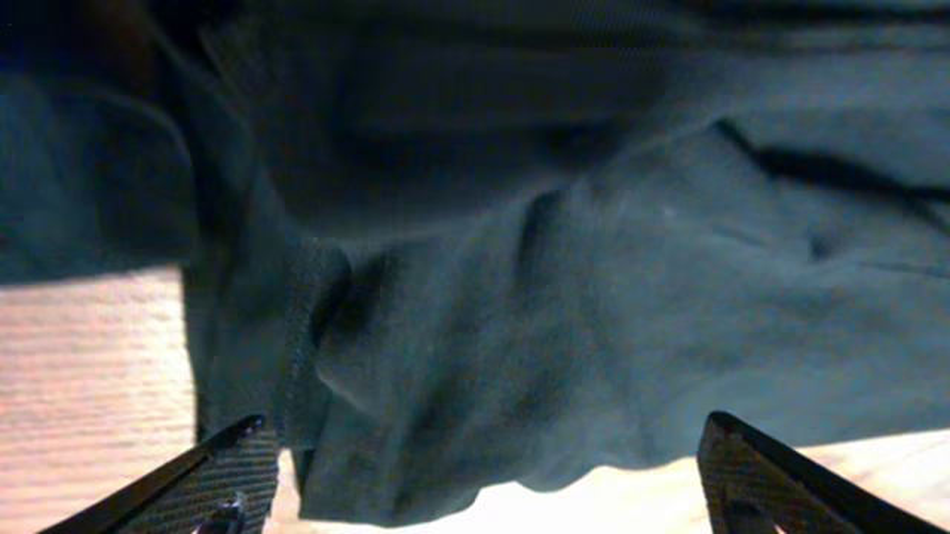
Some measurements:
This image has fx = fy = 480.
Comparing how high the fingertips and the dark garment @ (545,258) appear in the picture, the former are lower.
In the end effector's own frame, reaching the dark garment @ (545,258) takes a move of 2 centimetres right, 2 centimetres up and 5 centimetres forward.
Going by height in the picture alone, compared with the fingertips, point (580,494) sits lower.
